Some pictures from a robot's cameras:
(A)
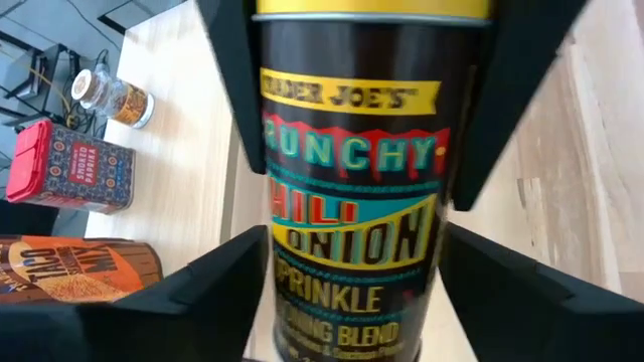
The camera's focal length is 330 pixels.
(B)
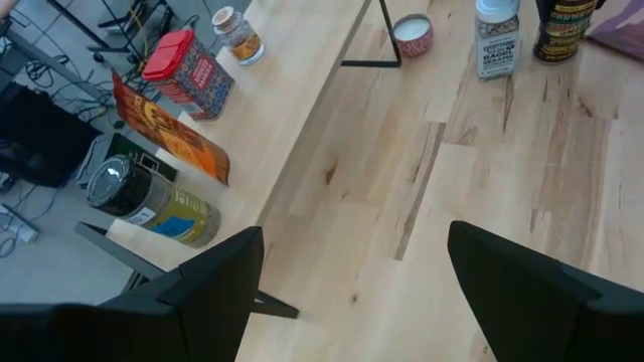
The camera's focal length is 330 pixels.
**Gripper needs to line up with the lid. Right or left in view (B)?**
Left

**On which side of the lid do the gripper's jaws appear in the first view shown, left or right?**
Right

